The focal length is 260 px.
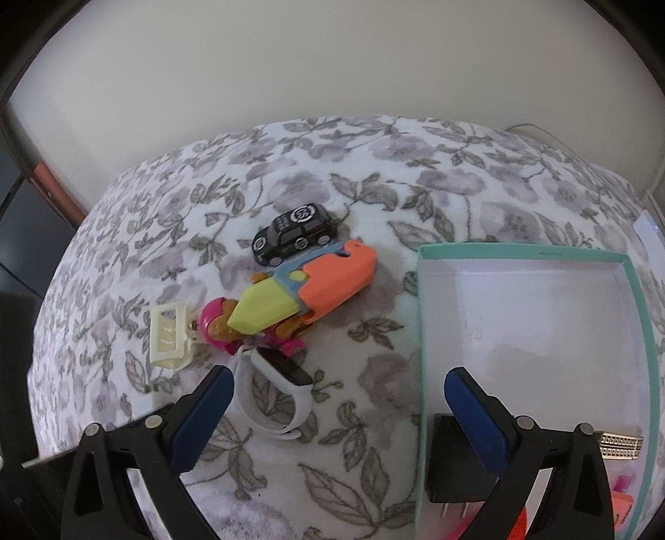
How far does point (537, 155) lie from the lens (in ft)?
0.741

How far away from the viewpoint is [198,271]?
0.723 feet

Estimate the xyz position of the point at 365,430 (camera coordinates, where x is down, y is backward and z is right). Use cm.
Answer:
(8.5, -14.0, 1.8)

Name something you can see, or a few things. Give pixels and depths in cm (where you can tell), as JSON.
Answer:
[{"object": "teal-rimmed box", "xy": [424, 332]}, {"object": "patterned metal strip", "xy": [619, 447]}, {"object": "black charger", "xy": [453, 461], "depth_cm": 9.7}]

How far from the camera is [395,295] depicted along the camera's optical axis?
0.586 feet

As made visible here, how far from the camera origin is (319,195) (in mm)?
234

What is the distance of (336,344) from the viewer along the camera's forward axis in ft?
0.556

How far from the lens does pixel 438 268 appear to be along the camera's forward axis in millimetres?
171

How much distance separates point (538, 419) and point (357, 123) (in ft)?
1.267

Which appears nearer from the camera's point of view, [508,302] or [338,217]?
[508,302]

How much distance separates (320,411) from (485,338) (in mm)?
118

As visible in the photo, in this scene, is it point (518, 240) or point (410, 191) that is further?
point (410, 191)

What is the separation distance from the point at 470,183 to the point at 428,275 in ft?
0.413

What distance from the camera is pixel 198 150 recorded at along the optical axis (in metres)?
0.377

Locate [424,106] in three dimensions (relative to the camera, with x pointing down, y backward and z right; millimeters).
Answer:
(-280, -293, 131)

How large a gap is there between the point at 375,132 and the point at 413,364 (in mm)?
283

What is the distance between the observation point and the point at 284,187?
0.253m

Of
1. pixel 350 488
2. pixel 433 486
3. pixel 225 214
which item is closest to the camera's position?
pixel 433 486
